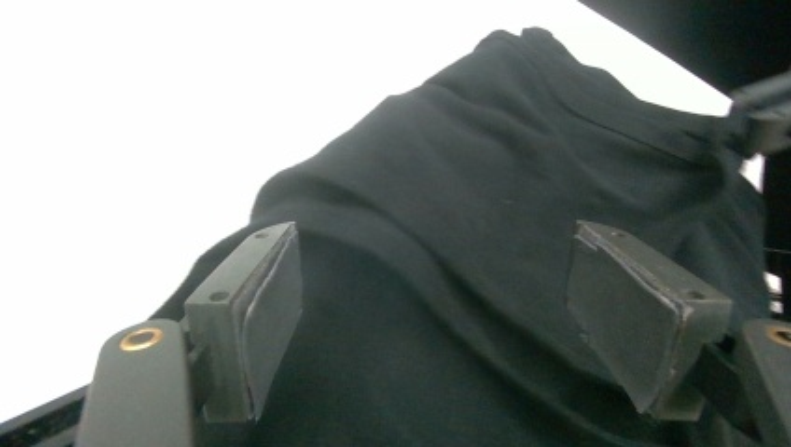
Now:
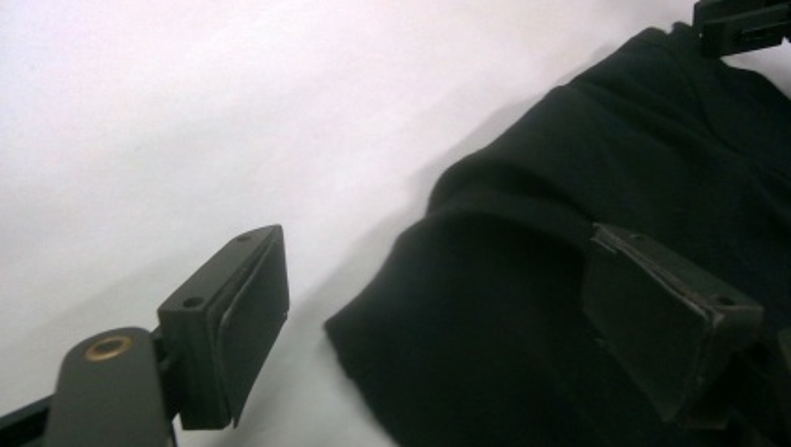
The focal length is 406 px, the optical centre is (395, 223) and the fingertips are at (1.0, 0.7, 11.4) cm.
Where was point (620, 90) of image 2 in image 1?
[461, 90]
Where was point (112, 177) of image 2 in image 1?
out of view
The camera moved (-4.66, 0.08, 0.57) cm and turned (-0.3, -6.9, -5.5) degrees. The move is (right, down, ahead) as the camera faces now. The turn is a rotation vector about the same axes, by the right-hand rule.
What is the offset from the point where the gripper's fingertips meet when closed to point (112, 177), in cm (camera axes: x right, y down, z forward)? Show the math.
Match in image 1: out of view, so can't triangulate
Depth ≈ 13.0 cm
Right of the camera = (x − centre x) × depth ÷ focal length = (112 − 395) × 13.0 ÷ 406 = -9.1 cm
Down from the camera = (y − centre y) × depth ÷ focal length = (177 − 223) × 13.0 ÷ 406 = -1.5 cm
From the fingertips = (right, down, depth) − fingertips = (-9.1, -1.5, 13.0) − (1.0, 0.7, 11.4) = (-10.1, -2.2, 1.6) cm
Between the fingers? no
